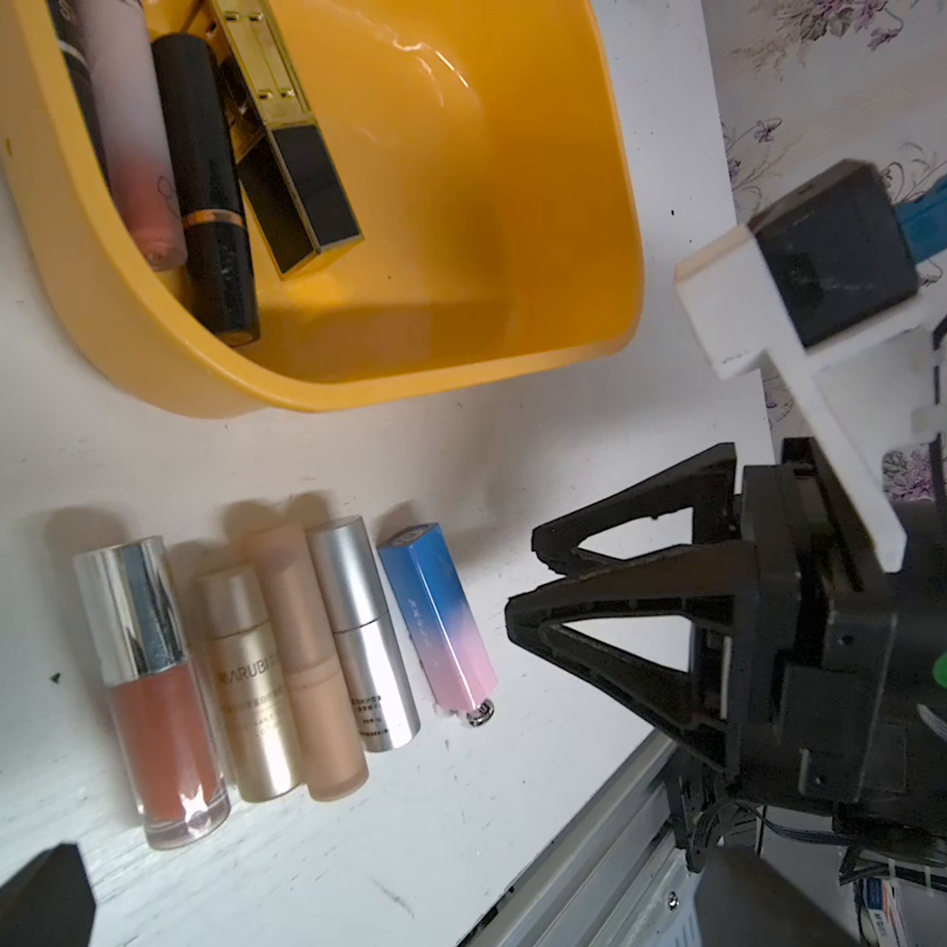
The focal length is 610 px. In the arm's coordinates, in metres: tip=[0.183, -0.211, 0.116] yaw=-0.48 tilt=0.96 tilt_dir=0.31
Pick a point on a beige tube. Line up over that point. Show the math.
Beige tube: at (332, 757)
Where the gripper would land: (176, 785)
Offset right in the image ~ 0.051 m
Offset up in the image ~ 0.000 m
Image right, in the arm's axes = (cos(yaw), sin(yaw)) = (cos(-0.48), sin(-0.48)) = (0.887, -0.462)
Image up, in the arm's axes = (-sin(yaw), cos(yaw)) = (0.462, 0.887)
Move = offset right * image right + offset up * image up = 0.051 * (0.887, -0.462) + 0.000 * (0.462, 0.887) = (0.045, -0.024) m
Target = tip + move = (0.183, -0.211) + (0.045, -0.024) = (0.228, -0.235) m
Length of the move = sqrt(0.045**2 + (-0.024)**2) = 0.051 m
Lined up to begin with (within 0.02 m)? 0.051 >= 0.02, so no
